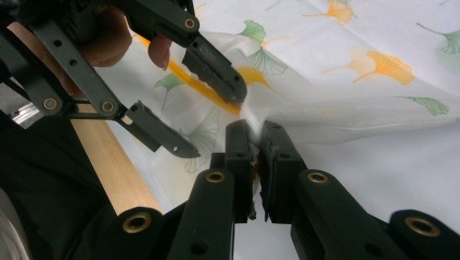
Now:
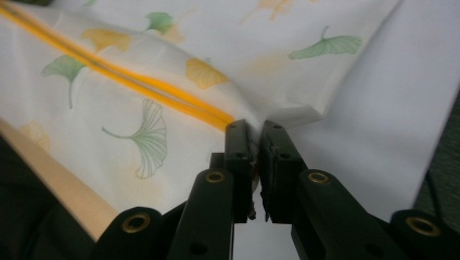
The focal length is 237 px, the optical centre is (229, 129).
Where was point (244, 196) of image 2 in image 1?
on the gripper
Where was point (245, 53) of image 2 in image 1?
[367, 145]
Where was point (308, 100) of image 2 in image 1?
hidden
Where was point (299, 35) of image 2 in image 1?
[435, 146]
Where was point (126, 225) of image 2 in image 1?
on the gripper
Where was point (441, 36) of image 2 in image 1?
out of view
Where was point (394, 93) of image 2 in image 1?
out of view
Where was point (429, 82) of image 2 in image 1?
out of view
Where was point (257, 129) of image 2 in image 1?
moved
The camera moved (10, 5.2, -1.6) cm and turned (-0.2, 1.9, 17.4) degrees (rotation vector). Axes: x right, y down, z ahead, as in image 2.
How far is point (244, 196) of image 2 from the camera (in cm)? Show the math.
Match in image 1: it moves with the camera, so can't triangulate
Depth by eye ≈ 8.0 cm
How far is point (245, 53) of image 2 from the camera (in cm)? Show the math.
Match in image 1: (367, 145)
Lens distortion: small
Corrected for the turn = (367, 145) rotated by (0.2, -1.9, -17.4) degrees = (355, 104)
Disparity in x = 355 − 245 = 110 px
Pixels from centre = 355 − 229 = 126 px
Depth = (focal length × move right − pixels from centre × move ahead) ÷ disparity = (237 × 10 − 126 × (-1.6)) ÷ 110 = (2370 − (-201.6)) ÷ 110 = 2571.6 ÷ 110 = 23.4 cm
